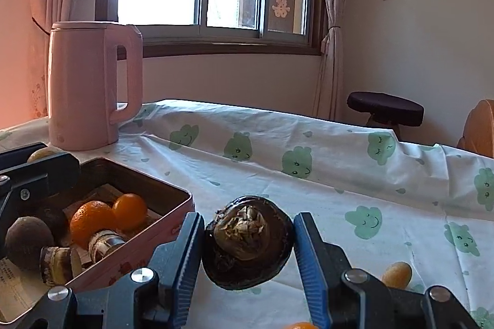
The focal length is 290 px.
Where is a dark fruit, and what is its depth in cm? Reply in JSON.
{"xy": [249, 240], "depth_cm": 10.2}
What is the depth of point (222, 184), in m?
0.36
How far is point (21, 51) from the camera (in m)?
0.79
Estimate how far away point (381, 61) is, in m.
2.22
